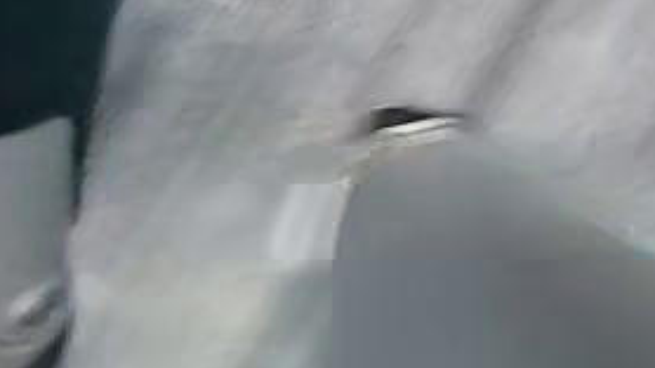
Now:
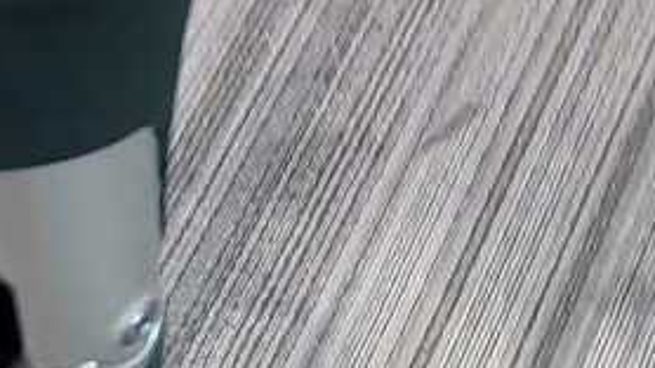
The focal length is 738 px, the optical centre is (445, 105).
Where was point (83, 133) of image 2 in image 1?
on the gripper
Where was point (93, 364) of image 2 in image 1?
on the gripper
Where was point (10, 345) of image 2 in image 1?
on the gripper
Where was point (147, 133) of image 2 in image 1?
on the gripper
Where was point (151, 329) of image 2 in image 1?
on the gripper
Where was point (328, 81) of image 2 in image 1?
out of view
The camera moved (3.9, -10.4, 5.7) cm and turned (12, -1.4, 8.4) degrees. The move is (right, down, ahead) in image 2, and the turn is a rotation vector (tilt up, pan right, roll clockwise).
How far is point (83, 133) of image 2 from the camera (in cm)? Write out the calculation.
Same point in image 1: it moves with the camera, so can't triangulate
Depth ≈ 5.8 cm
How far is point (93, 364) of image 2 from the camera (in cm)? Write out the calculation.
Same point in image 1: it moves with the camera, so can't triangulate
Depth ≈ 7.3 cm
